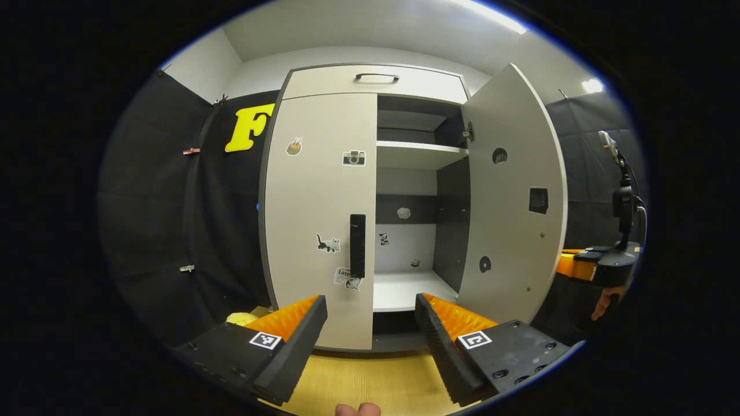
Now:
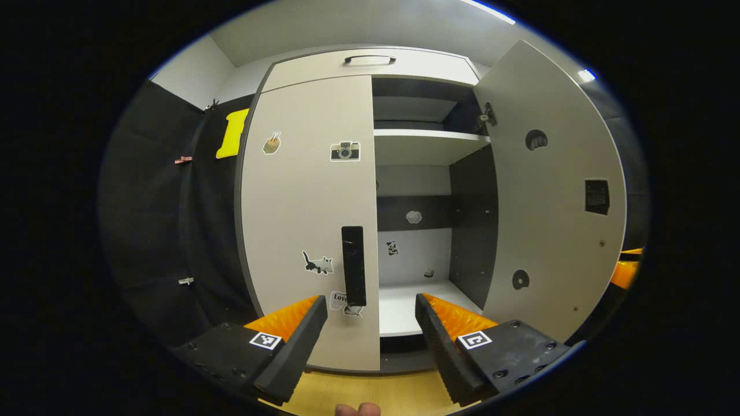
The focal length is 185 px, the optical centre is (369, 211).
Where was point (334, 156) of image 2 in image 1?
[345, 161]
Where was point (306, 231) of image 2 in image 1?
[320, 218]
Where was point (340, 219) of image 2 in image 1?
[347, 210]
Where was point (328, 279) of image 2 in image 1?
[334, 257]
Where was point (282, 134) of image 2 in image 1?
[303, 139]
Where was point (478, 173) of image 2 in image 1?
[459, 179]
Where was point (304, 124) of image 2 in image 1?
[321, 134]
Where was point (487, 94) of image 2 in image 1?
[471, 113]
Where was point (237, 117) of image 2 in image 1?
[247, 113]
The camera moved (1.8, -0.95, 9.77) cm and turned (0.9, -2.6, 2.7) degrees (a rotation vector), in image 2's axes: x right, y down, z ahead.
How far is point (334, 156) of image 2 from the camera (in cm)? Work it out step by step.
Same point in image 1: (345, 161)
Lens distortion: too large to triangulate
Depth by eye ≈ 29.0 cm
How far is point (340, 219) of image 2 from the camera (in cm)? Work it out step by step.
Same point in image 1: (347, 210)
Lens distortion: small
Without the rotation = (347, 210) rotated by (-0.9, 2.6, -2.7) degrees = (356, 214)
Parallax in x = 356 − 340 = 16 px
Pixels from centre = 356 − 369 = -13 px
Depth = (focal length × move right − pixels from centre × move ahead) ÷ parallax = (185 × 1.8 − (-13) × 9.77) ÷ 16 = (333 − (-127.01)) ÷ 16 = 460.01 ÷ 16 = 28.8 cm
